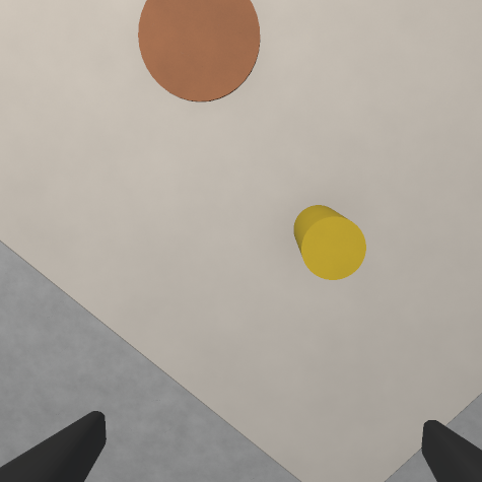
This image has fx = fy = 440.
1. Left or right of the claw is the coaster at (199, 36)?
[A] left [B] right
A
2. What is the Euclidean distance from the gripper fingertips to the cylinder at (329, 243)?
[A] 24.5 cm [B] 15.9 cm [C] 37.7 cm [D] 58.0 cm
B
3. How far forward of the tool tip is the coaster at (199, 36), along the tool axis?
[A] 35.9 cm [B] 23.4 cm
B
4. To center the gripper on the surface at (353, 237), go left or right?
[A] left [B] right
B
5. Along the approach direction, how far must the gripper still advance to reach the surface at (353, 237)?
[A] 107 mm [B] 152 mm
B
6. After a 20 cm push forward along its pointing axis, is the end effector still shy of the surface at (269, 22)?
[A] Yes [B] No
A
